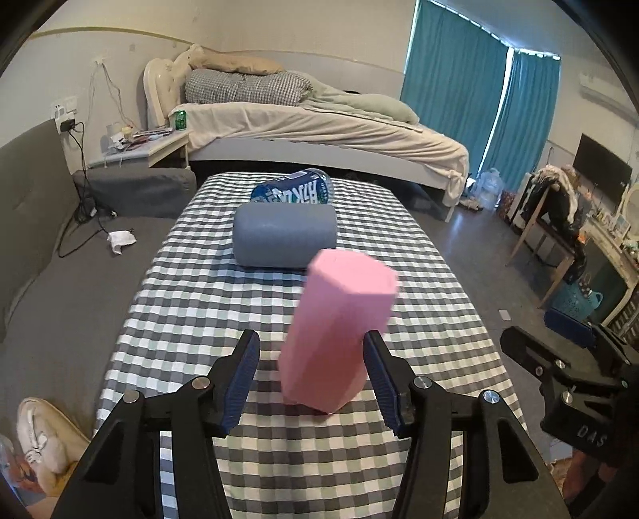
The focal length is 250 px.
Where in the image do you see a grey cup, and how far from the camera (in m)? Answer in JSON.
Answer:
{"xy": [285, 236], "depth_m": 0.233}

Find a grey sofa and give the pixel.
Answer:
[47,256]

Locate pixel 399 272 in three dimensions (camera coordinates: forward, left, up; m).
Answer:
(0.296, -0.113, 0.001)

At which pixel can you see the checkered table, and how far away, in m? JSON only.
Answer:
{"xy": [199, 304], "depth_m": 0.217}

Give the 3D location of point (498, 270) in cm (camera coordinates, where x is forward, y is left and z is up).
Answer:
(130.9, -127.4, 2.2)

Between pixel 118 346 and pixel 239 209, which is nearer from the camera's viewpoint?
pixel 118 346

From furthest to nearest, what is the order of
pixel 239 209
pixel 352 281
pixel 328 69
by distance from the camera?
pixel 328 69 > pixel 239 209 > pixel 352 281

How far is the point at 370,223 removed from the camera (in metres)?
0.379

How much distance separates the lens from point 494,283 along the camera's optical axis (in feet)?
3.902

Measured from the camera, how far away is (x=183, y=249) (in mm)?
273

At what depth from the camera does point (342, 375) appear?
0.447 ft

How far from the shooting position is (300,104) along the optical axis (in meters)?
1.344

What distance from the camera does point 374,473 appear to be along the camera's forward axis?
0.414 feet

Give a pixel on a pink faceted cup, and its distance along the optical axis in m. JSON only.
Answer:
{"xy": [339, 331], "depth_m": 0.125}

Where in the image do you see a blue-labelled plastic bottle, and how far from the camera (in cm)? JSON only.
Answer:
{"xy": [293, 192], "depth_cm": 29.6}

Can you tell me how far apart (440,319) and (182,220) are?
14.36 inches

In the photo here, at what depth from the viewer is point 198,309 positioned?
0.698ft

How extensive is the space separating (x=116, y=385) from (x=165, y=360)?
54 mm

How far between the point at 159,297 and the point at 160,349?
0.060 m

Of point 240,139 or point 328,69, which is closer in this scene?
point 240,139

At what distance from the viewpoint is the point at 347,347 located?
12.8 cm

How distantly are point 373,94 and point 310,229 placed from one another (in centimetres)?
203.8
